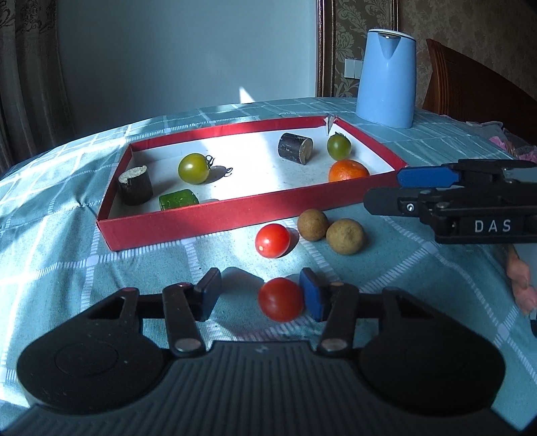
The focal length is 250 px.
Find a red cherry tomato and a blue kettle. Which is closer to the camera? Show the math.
Red cherry tomato: at (280, 298), depth ~ 13.5 cm
Blue kettle: at (386, 88), depth ~ 45.5 cm
Depths: 13.5 < 45.5
Closer: red cherry tomato
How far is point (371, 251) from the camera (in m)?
0.19
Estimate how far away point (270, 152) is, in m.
0.34
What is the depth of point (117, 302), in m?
0.08
